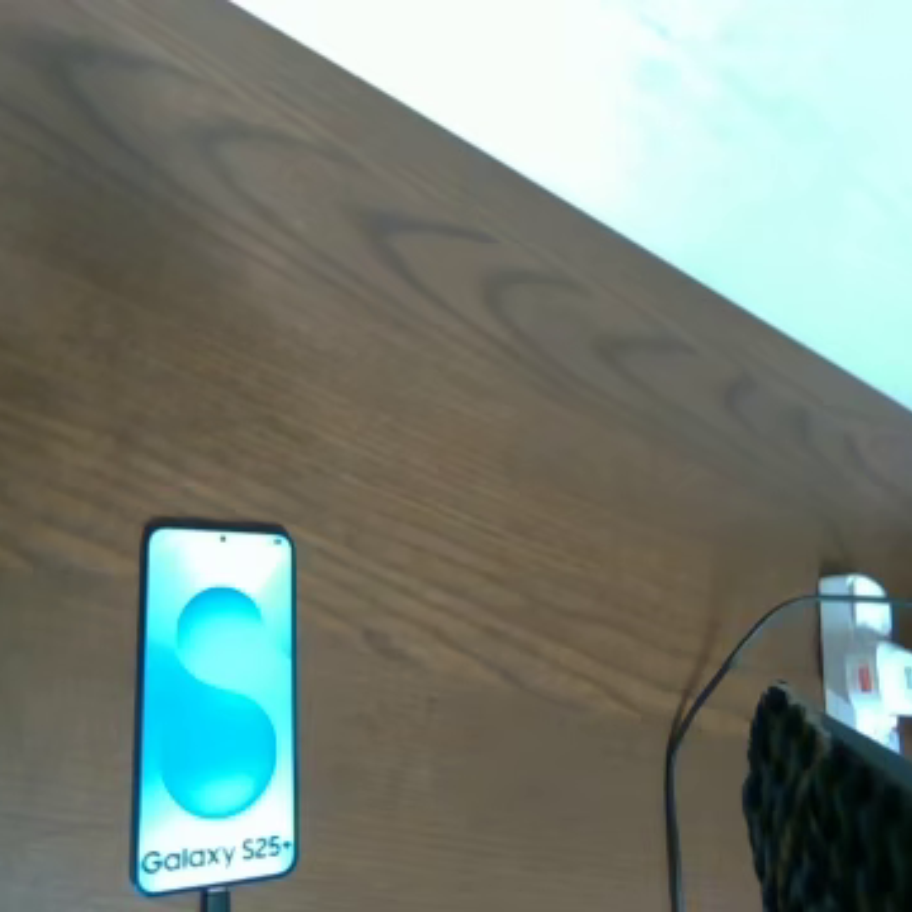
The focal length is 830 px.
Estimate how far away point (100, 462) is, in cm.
38.1
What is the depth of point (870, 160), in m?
0.529
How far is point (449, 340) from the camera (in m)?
0.510
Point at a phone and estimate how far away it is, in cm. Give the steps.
Location: (214, 763)
Edges: (138, 706), (295, 706)
Span in pixels = 295 − 138 = 157 px
Actual span ≈ 7.4 cm
Distance = focal length × actual span / span in pixels = 830 × 7.4 / 157 = 39.1 cm
